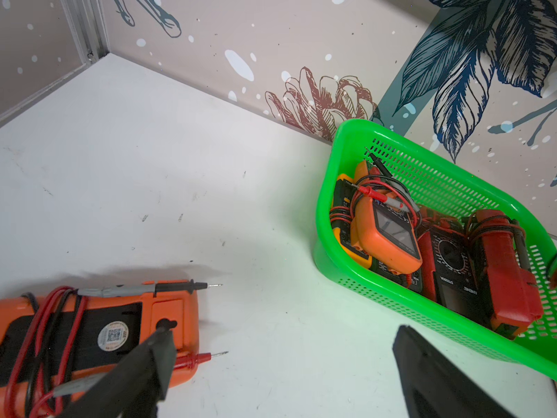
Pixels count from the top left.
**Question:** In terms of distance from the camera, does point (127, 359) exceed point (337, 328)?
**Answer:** no

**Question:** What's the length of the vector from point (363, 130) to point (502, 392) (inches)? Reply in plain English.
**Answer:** About 15.4 in, straight-line.

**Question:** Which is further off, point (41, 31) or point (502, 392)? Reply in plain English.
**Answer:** Point (41, 31), by depth.

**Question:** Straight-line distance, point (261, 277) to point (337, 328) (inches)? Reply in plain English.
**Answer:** Just about 4.3 in.

